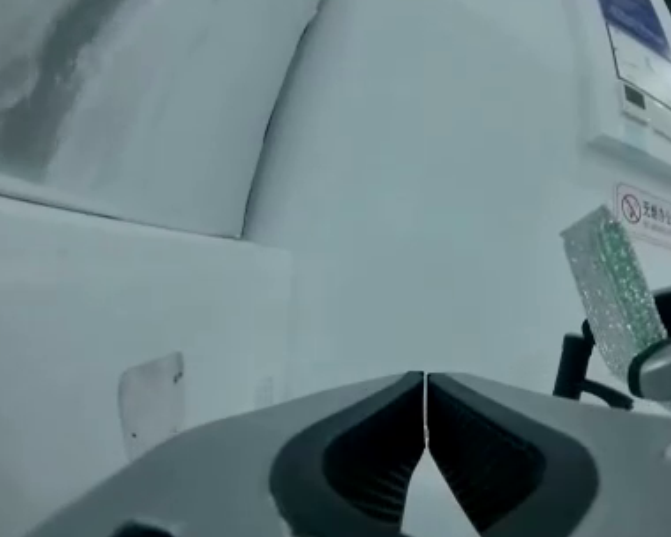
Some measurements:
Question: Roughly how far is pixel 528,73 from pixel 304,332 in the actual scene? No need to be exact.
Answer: About 627 mm.

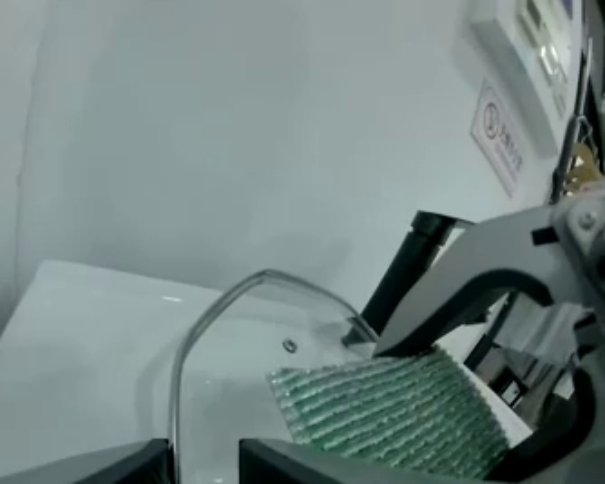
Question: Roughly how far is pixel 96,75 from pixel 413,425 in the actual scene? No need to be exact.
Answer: About 327 mm.

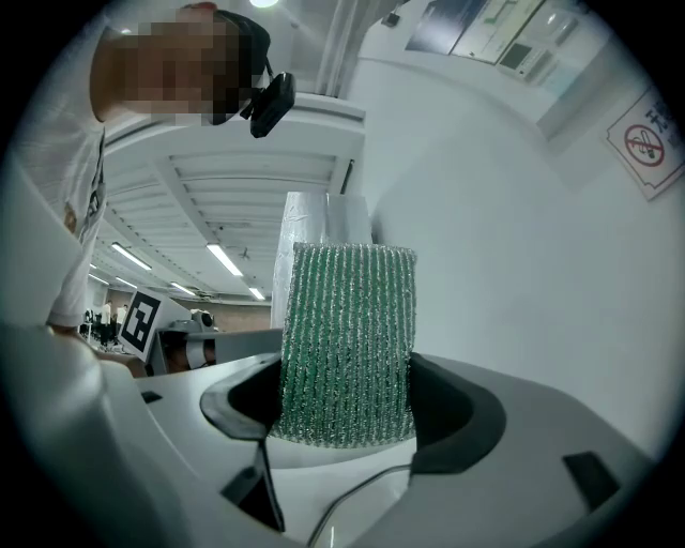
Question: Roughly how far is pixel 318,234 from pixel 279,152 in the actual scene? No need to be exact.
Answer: About 1285 mm.

